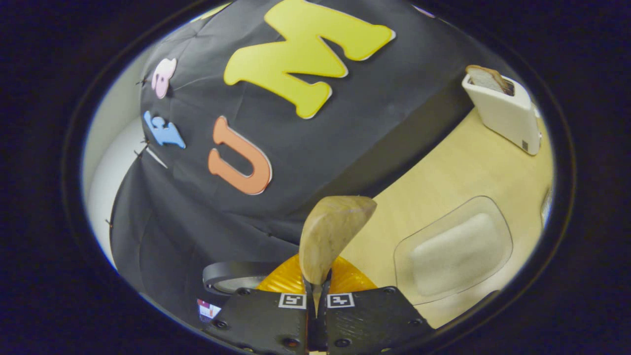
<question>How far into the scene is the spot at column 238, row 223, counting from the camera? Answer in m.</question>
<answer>0.832 meters.</answer>
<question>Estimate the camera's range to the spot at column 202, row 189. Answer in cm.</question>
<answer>76.1 centimeters.</answer>
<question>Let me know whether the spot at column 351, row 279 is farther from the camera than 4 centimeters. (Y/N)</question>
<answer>Y.</answer>
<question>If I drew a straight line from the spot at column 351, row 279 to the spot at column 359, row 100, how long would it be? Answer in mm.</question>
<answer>393 millimeters.</answer>
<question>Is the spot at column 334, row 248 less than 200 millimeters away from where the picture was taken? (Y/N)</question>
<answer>Y.</answer>
